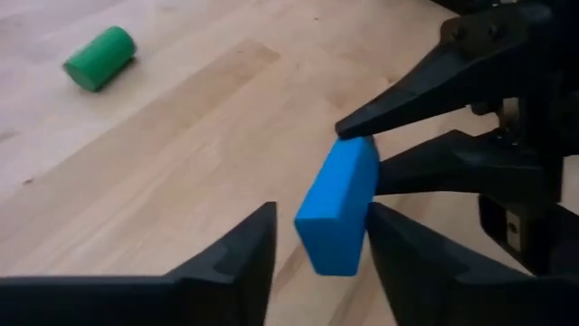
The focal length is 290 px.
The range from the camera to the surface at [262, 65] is 32.0 centimetres.
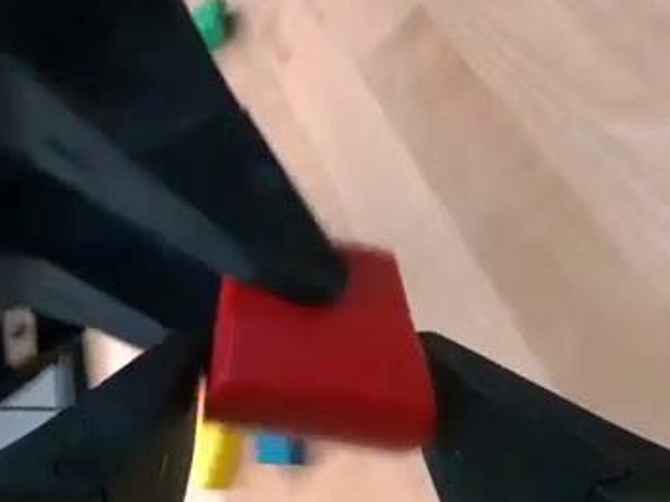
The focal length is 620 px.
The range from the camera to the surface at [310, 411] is 8.3 centimetres.
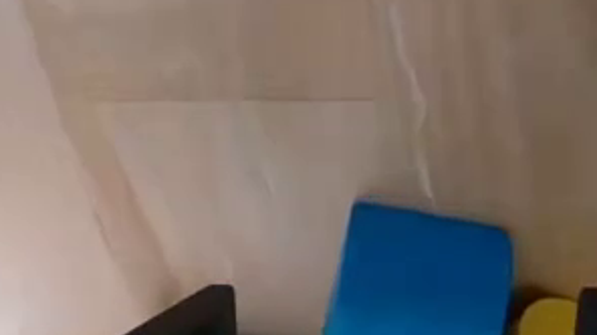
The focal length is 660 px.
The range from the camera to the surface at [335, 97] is 10.6 centimetres.
